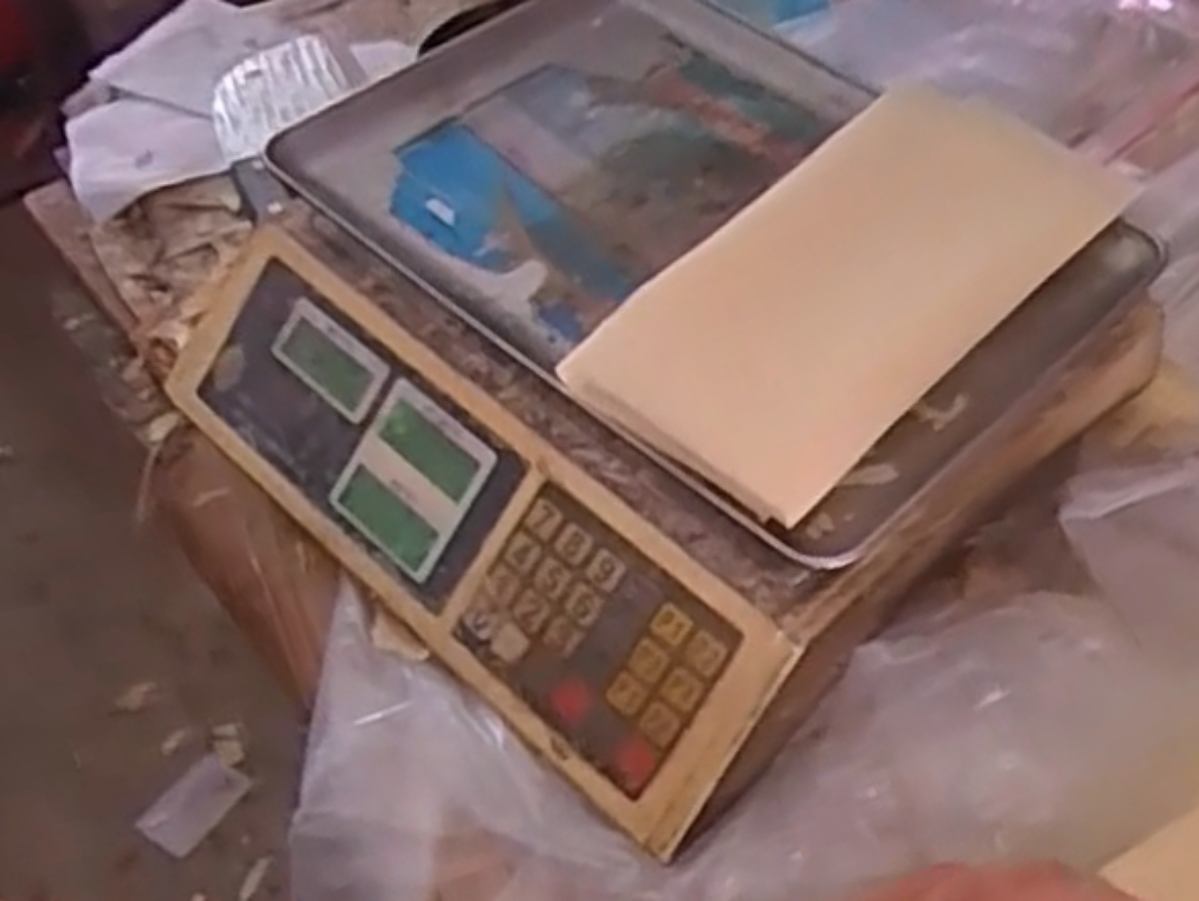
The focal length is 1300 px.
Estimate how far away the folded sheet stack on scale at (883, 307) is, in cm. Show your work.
Edge pixels: (667, 455), (1016, 117)
Actual size ≈ 19.3 cm
Apparent size = √((1016 - 667)² + (455 - 117)²) = 486 px
Depth = focal length · actual size / apparent size = 1300 · 19.3 / 486 = 51.6 cm
